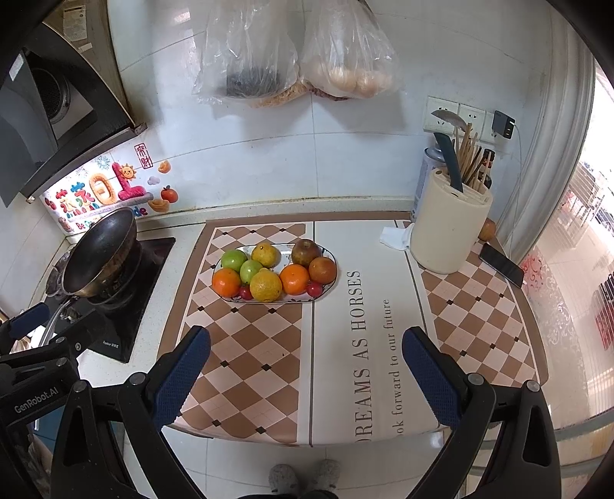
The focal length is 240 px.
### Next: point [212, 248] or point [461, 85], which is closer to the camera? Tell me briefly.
Point [461, 85] is the nearer one.

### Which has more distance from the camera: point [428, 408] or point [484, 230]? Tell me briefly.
The more distant is point [484, 230].

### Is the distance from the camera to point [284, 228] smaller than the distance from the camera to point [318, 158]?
no

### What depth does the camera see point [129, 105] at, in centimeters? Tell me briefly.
Somewhere near 37.9 cm.

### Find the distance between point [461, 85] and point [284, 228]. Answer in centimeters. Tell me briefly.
I'd say 61.2 cm.

